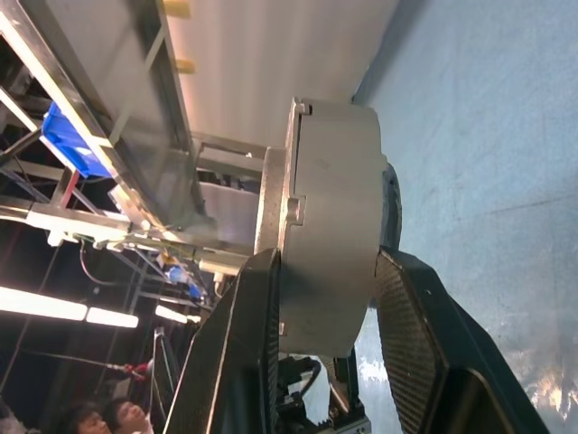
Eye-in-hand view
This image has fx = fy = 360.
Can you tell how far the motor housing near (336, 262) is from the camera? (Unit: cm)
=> 9.1 cm
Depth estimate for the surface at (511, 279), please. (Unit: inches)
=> 7.7 in
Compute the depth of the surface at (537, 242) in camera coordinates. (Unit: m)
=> 0.182 m
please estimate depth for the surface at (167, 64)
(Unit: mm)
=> 681 mm
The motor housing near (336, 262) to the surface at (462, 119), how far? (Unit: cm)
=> 25.2 cm
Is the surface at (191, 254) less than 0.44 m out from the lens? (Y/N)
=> N
